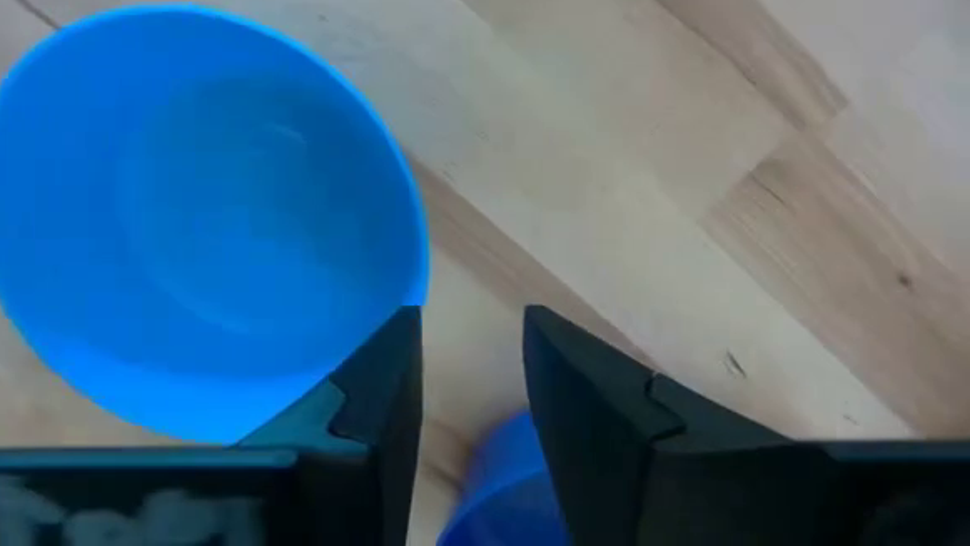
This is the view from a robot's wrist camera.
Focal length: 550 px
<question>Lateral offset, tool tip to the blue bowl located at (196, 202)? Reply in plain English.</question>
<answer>The sideways correction needed to align the end effector with the blue bowl located at (196, 202) is 3.6 inches left.</answer>
